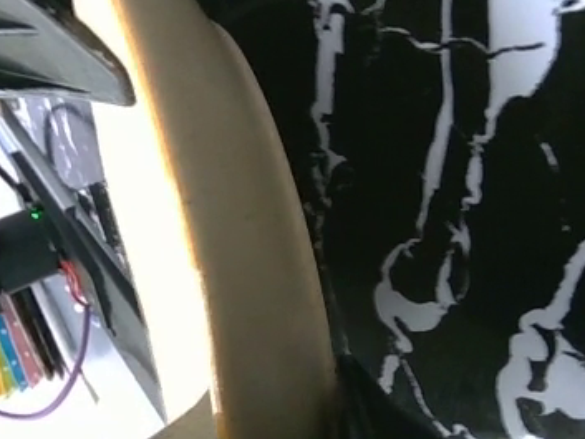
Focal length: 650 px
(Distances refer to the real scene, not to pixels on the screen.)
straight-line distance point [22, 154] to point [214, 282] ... 57cm.
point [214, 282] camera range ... 9cm.
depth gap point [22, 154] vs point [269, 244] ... 51cm.
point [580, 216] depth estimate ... 10cm.
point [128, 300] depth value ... 45cm.
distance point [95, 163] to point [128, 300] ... 12cm.
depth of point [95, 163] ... 37cm.
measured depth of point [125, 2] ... 10cm.
